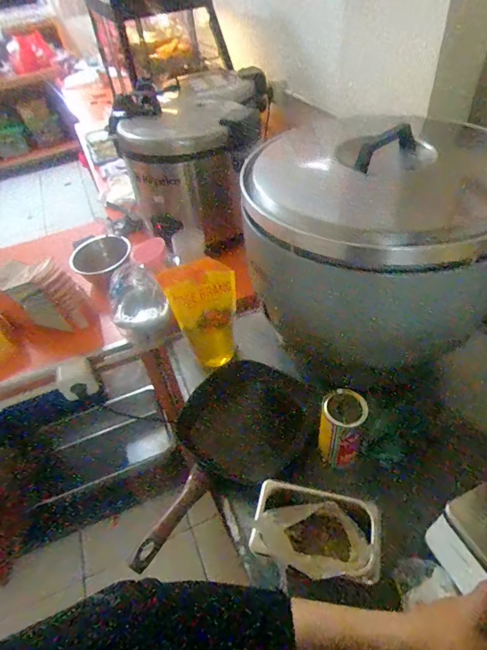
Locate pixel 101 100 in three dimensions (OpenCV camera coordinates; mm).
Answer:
(-712, -1127, 1982)

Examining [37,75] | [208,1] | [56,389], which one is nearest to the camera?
[56,389]

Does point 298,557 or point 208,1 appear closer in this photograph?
point 298,557

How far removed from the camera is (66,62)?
6.923 ft

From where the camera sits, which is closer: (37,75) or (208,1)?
(208,1)

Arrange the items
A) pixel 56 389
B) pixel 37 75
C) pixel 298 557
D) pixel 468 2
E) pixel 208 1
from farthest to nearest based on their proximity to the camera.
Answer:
pixel 37 75 > pixel 208 1 > pixel 56 389 > pixel 468 2 > pixel 298 557

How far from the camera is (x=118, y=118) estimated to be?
1031 mm

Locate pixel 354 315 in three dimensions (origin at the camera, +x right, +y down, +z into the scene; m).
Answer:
(0.189, -0.017, 0.674)

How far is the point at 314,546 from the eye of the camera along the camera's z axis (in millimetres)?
517

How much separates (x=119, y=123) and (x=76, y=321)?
51.9cm

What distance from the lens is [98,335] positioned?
3.421 ft

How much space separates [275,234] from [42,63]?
2.320 meters

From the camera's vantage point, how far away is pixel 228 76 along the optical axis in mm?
1401

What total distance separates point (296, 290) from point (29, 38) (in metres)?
2.251

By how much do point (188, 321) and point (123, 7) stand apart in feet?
3.466

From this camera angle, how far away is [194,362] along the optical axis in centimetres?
83.5

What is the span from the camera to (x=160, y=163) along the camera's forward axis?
3.138ft

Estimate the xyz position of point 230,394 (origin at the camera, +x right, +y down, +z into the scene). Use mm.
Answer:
(-25, 132, 748)

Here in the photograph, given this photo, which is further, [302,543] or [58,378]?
[58,378]

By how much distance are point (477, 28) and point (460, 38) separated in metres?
0.030

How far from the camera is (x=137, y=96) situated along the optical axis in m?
1.120

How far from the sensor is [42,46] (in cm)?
214.8

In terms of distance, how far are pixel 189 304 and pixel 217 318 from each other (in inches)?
2.55
